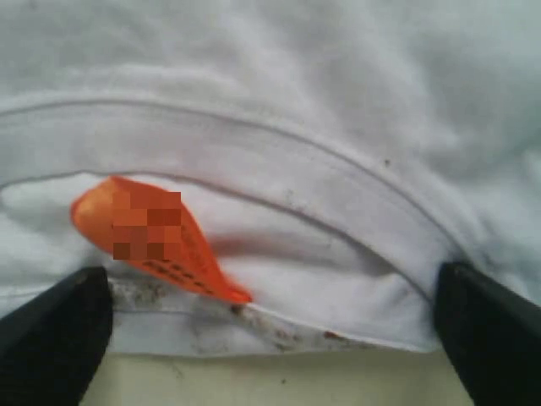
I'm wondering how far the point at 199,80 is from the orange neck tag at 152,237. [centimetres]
4.0 centimetres.
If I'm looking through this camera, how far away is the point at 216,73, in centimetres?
10.3 centimetres.
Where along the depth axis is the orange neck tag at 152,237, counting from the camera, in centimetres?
10.2 centimetres.
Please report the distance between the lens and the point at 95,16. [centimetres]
10.0 centimetres.
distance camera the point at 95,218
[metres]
0.100 metres.
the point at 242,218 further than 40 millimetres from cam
Yep.
